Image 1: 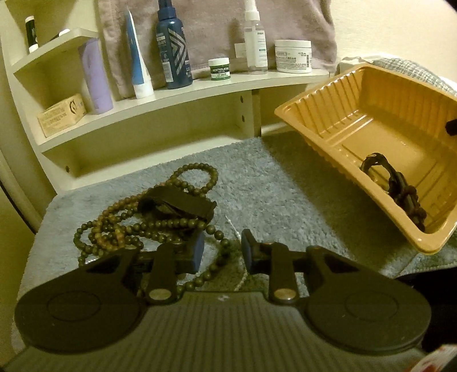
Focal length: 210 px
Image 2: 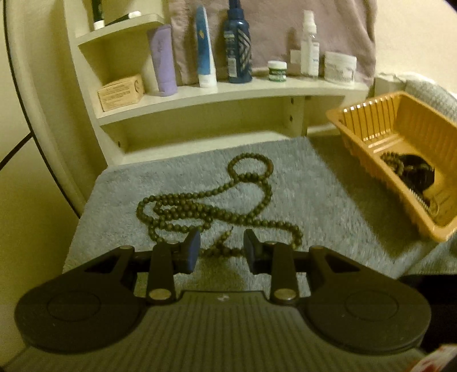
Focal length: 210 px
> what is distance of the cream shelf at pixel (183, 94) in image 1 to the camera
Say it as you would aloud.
Ten inches
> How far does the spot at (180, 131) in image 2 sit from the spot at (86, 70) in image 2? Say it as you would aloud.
Eight inches
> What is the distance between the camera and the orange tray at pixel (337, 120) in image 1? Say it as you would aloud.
Eleven inches
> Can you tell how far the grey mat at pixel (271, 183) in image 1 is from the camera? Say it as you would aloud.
Nine inches
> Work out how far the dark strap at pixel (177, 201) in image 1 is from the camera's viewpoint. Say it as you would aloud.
Seven inches
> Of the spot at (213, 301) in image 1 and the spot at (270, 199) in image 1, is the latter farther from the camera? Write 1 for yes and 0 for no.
1
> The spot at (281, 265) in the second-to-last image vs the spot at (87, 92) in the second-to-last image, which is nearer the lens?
The spot at (281, 265) in the second-to-last image
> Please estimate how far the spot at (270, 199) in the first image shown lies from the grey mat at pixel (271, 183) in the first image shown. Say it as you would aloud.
One inch
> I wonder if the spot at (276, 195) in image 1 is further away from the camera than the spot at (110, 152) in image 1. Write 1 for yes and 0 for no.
0
